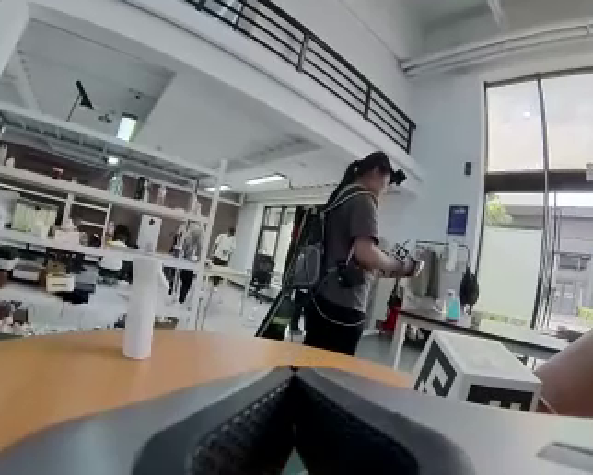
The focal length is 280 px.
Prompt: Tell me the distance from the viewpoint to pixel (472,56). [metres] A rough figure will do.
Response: 3.6 m

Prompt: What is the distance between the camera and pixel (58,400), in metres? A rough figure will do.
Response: 0.3 m

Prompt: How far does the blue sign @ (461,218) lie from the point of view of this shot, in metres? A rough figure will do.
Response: 3.8 m

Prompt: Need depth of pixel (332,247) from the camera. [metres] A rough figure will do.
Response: 1.2 m

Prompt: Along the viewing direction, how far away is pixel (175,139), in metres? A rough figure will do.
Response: 4.3 m

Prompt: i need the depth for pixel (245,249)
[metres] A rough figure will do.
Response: 6.1 m

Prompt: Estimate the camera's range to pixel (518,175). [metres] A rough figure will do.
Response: 3.4 m

